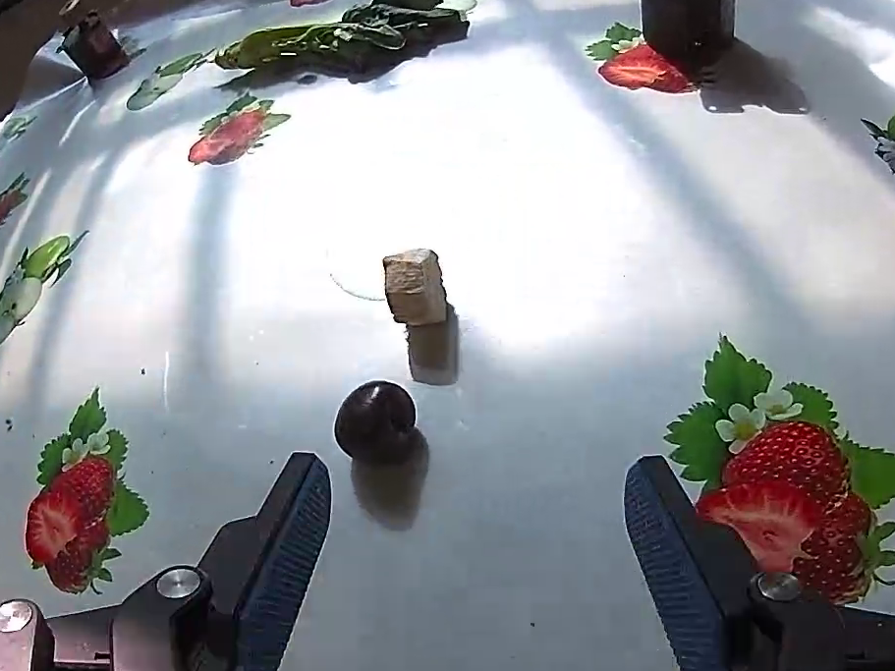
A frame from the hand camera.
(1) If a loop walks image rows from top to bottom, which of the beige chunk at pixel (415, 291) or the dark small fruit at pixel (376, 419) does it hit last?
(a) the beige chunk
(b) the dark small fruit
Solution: b
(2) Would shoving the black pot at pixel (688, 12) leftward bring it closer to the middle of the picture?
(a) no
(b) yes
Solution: b
